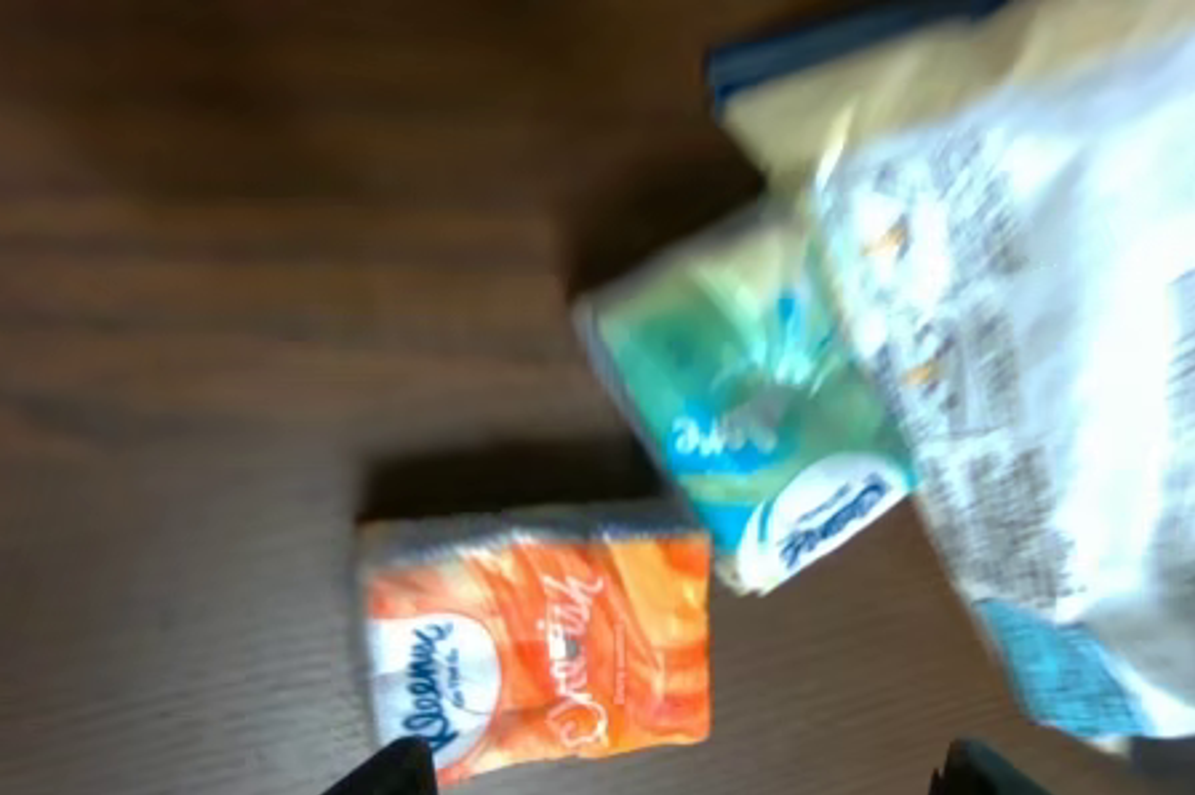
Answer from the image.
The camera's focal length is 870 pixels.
[request] Can you estimate how long the teal pack located at (745, 398) is?
[reply] around 7.2 cm
[request] I need the width of the orange packet located at (532, 604).
[reply] It's about 6.9 cm across.
[request] Could you work out the distance between the teal pack located at (745, 398) and the orange packet located at (532, 604)?
[reply] They're about 6.0 cm apart.
